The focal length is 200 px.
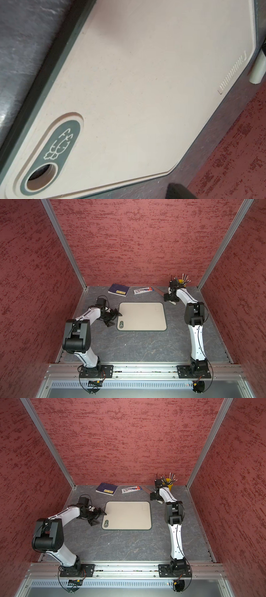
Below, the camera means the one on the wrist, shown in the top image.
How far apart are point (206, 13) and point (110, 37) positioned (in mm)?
124

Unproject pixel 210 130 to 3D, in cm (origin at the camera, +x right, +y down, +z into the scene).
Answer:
(18.0, 6.9, 57.0)

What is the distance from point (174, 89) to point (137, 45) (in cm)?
10.6

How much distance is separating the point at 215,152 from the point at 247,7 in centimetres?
65.4

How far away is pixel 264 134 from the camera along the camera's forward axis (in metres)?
0.800

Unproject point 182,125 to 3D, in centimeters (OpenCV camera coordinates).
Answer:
(7.2, 3.7, 34.7)

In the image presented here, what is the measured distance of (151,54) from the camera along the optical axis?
17.1 centimetres

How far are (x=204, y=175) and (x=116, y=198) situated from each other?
61.1 cm

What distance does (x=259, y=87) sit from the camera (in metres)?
0.825

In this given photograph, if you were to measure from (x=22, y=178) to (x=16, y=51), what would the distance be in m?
0.085

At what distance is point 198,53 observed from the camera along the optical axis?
246mm

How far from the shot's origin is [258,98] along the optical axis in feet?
2.688

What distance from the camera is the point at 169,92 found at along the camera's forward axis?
243 millimetres

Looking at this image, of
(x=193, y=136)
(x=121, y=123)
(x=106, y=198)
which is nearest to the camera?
(x=121, y=123)

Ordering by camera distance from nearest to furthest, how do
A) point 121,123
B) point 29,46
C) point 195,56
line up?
point 29,46
point 121,123
point 195,56

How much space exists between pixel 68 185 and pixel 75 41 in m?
0.130

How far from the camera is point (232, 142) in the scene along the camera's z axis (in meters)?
0.832

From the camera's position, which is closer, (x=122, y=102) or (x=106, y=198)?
(x=122, y=102)

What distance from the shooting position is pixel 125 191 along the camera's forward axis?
0.337 metres

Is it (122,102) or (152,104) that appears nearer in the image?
(122,102)

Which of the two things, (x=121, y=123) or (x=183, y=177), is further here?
(x=183, y=177)

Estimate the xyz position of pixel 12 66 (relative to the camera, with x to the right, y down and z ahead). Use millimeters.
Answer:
(-62, -16, 89)

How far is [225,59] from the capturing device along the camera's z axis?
32.9 centimetres
